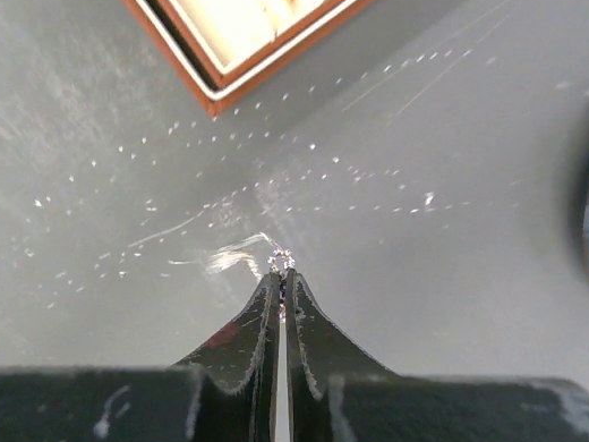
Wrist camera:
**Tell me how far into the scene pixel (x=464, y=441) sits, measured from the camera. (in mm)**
I'd say 31 mm.

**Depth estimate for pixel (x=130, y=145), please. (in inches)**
I'd say 9.2 in.

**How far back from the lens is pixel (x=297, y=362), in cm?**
8.0 cm or so.

